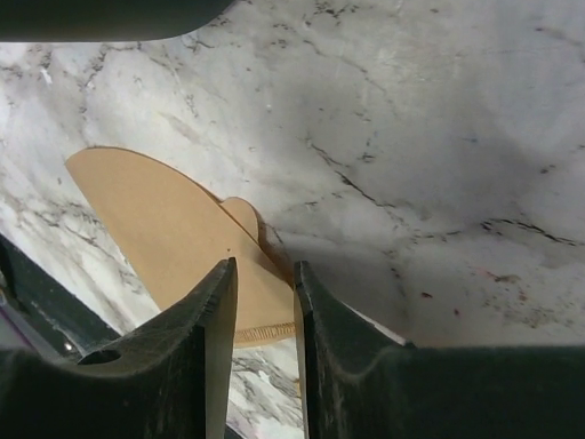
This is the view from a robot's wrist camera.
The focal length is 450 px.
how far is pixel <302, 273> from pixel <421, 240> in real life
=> 3 cm.
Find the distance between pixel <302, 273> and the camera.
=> 13 cm.
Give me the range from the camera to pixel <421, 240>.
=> 12 cm.
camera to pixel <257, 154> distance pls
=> 14 cm.
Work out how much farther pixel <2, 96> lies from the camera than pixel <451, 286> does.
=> 12 cm.
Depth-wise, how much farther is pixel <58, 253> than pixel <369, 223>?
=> 17 cm.
